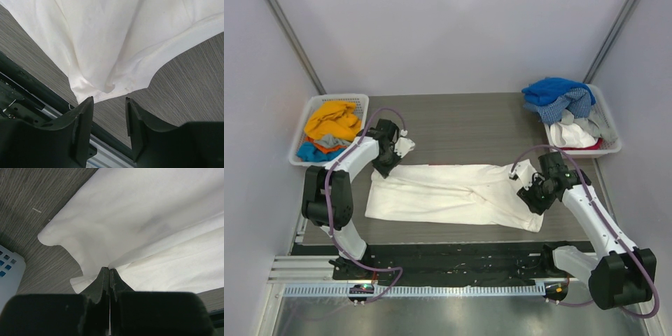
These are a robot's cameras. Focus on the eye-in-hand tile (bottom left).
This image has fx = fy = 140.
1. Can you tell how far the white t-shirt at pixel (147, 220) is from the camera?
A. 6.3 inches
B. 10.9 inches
A
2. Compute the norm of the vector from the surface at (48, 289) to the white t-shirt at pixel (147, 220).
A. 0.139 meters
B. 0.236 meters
B
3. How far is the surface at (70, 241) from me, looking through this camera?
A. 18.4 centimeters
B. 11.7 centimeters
A
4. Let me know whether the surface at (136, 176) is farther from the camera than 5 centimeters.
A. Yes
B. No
A
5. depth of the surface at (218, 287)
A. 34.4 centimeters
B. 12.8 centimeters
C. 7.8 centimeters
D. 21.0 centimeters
D
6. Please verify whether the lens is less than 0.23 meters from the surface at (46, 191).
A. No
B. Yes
B
